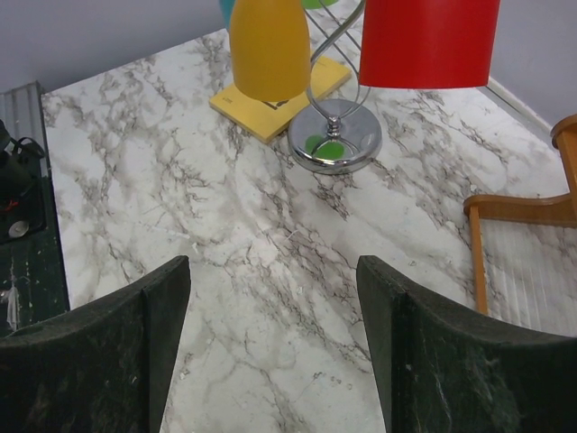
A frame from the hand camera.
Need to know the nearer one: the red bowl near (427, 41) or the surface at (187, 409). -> red bowl near (427, 41)
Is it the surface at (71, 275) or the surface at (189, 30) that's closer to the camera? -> surface at (71, 275)
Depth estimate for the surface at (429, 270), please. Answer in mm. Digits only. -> 438
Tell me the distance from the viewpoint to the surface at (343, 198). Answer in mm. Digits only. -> 505
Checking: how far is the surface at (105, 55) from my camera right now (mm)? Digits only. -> 742
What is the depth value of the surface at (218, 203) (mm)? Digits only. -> 522
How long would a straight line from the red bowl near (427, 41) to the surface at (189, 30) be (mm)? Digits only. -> 721
